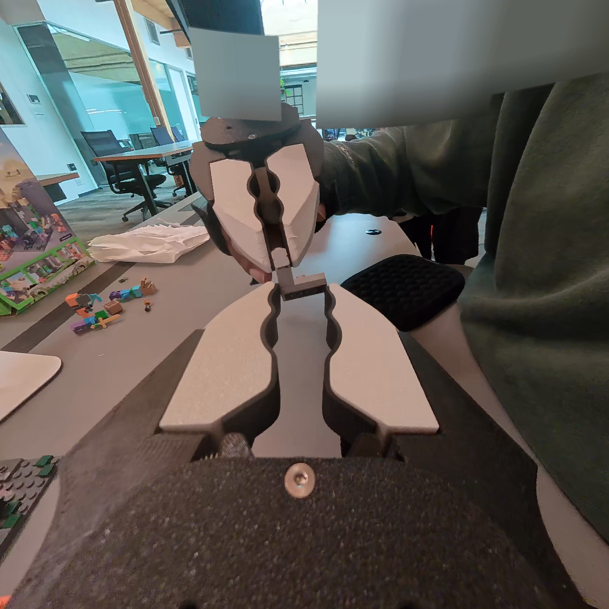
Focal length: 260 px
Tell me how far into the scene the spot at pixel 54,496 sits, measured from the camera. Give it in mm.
193 millimeters
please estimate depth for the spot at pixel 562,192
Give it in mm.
188 millimeters
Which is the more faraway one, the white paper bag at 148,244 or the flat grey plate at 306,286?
the white paper bag
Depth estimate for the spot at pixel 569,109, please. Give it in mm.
182 millimeters
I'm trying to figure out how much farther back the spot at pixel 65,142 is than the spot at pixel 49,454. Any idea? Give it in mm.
4403 millimeters
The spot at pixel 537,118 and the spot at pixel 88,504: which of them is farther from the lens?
the spot at pixel 537,118
